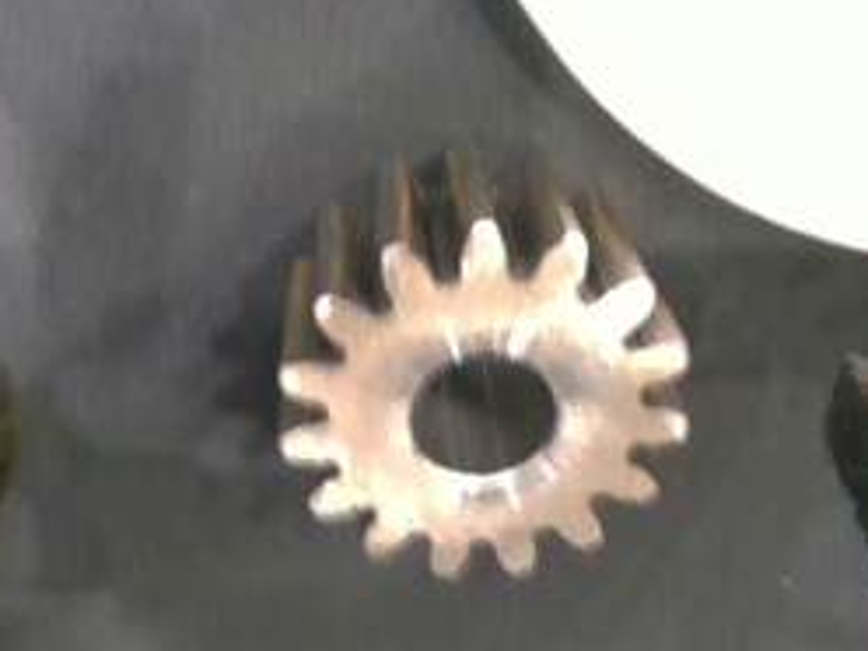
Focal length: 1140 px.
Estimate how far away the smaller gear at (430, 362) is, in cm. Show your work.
True size ~ 3.8 cm
Endpoints: (285, 362), (687, 362)
Size in the image = 687 - 285 = 402 px
Depth = focal length * true size / size in the image = 1140 * 3.8 / 402 = 10.8 cm
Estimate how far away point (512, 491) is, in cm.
11.7
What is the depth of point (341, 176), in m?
0.128
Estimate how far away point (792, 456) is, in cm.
14.8
